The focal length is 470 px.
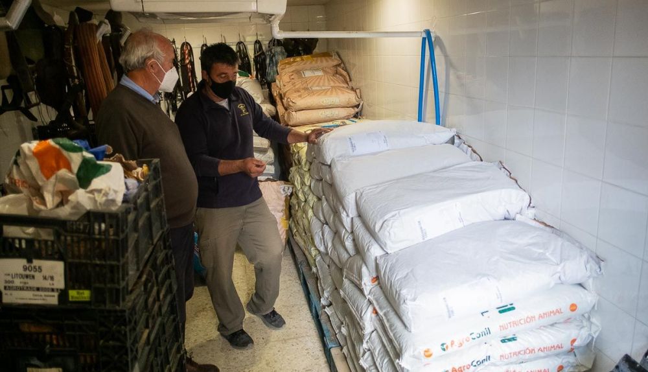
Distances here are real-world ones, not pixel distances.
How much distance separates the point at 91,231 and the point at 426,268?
3.78ft

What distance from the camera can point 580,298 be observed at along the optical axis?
178 centimetres

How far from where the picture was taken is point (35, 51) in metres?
3.04

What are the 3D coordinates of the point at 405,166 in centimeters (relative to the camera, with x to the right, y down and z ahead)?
(41, -10, 239)

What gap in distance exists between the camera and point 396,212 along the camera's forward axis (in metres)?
1.97

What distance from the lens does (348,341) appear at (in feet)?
7.67

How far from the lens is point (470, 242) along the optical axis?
1886 millimetres

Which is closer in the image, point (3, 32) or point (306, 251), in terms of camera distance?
point (3, 32)

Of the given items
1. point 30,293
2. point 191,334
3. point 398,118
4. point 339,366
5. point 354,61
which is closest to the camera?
point 30,293

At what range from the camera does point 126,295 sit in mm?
1161

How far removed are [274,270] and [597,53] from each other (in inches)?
79.0

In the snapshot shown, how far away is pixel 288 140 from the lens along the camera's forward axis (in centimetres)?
308

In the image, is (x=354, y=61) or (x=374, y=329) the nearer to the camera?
(x=374, y=329)

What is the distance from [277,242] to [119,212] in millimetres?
1788

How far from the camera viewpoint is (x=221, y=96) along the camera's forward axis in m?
2.58

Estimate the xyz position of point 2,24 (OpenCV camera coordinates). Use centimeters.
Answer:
(-144, -72, 211)

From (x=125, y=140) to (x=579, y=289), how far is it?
6.35 feet

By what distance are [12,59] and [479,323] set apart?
2839 mm

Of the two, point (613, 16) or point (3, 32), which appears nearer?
point (613, 16)

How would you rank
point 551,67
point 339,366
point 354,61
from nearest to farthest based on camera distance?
point 551,67 < point 339,366 < point 354,61

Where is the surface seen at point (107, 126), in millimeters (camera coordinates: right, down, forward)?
(-933, -258, 2031)

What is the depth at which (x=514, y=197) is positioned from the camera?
2061mm

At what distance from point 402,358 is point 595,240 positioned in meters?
0.86
